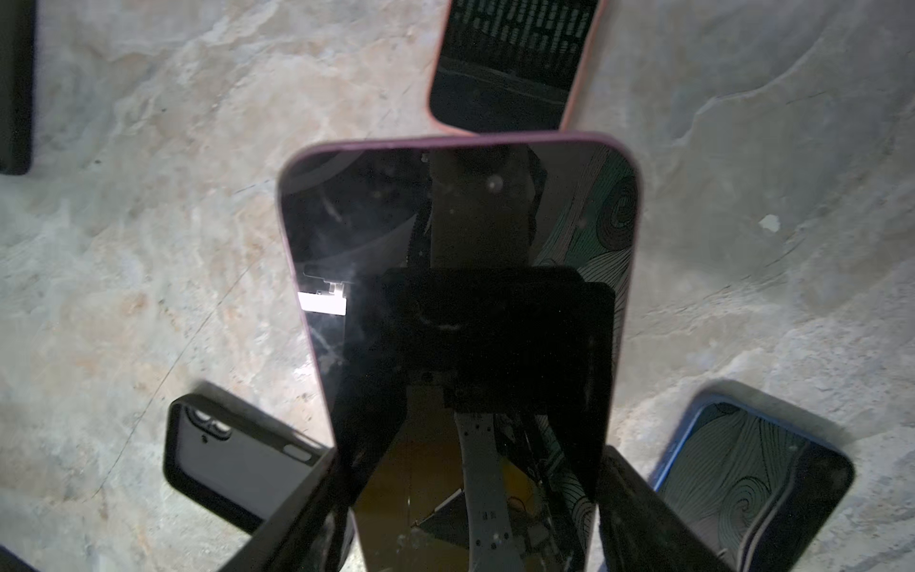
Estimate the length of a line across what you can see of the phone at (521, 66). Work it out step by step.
Actual span ≈ 7.2 cm
Opposite edges: (436, 66), (584, 66)
Span in the image = 584 - 436 = 148 px
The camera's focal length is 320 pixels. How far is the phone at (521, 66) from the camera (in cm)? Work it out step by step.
Depth = focal length * actual span / span in the image = 320 * 7.2 / 148 = 15.6 cm
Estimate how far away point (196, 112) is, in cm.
20.7
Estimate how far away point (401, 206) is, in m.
0.066
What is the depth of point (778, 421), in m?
0.155
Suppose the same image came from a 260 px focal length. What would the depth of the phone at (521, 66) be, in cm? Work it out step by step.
Depth = focal length * actual span / span in the image = 260 * 7.2 / 148 = 12.6 cm
